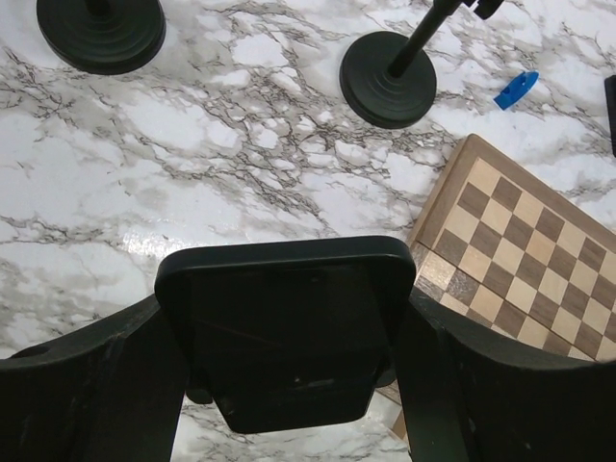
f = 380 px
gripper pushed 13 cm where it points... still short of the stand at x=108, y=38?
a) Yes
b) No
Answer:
a) Yes
